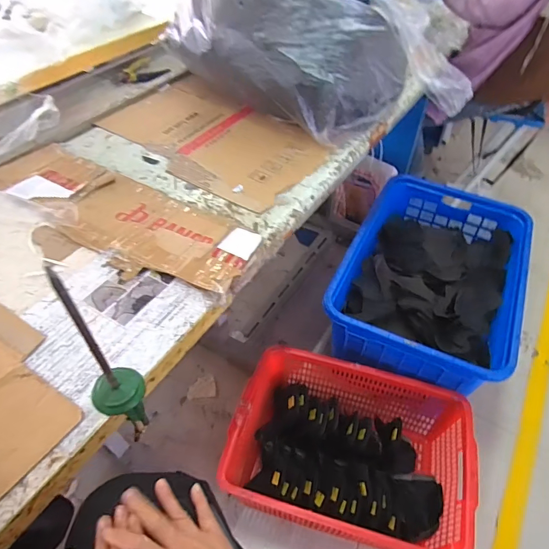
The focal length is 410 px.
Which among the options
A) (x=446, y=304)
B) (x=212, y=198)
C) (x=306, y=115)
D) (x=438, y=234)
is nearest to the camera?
(x=212, y=198)

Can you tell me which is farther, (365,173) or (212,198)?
(365,173)

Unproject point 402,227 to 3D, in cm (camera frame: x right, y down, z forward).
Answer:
(47.6, -16.9, 150.9)

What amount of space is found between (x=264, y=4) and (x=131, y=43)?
1.906 ft

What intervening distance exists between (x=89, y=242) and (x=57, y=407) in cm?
29.2

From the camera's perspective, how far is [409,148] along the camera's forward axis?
67.10 inches

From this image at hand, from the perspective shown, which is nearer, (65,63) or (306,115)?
(306,115)

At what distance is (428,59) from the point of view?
41.98 inches

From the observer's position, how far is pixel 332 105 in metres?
0.879

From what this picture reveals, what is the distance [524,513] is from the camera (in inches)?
42.28

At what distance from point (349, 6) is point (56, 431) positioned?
96.1 centimetres

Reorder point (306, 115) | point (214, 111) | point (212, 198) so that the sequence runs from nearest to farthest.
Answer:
1. point (212, 198)
2. point (306, 115)
3. point (214, 111)

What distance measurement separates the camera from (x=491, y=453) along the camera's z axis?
1195mm

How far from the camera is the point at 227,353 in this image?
4.754 ft

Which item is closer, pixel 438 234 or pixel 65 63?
pixel 65 63

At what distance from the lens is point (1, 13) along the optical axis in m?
1.234

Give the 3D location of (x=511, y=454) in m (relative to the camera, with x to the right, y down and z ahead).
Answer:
(0.736, 0.559, 1.205)

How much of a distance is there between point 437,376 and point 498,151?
4.070ft

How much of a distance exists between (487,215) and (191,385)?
119.3cm

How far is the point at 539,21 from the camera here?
4.223 ft

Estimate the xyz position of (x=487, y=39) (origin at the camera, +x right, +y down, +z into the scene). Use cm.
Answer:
(72.5, -79.2, 140.9)

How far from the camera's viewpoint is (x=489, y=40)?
1401 millimetres

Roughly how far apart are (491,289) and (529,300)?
499 mm
